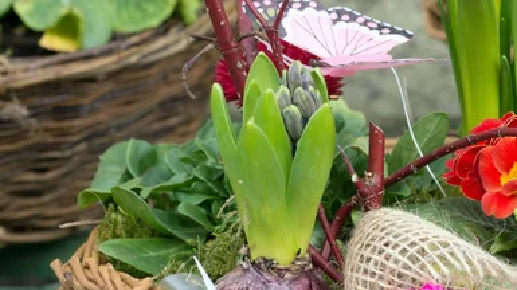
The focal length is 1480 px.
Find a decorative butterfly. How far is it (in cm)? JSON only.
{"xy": [333, 36], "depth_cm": 61.6}
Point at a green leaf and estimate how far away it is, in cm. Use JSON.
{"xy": [310, 172], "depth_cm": 56.8}
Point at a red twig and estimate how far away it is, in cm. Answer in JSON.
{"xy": [478, 140], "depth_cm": 57.8}
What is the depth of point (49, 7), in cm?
85.2
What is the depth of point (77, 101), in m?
0.82
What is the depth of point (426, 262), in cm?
57.3
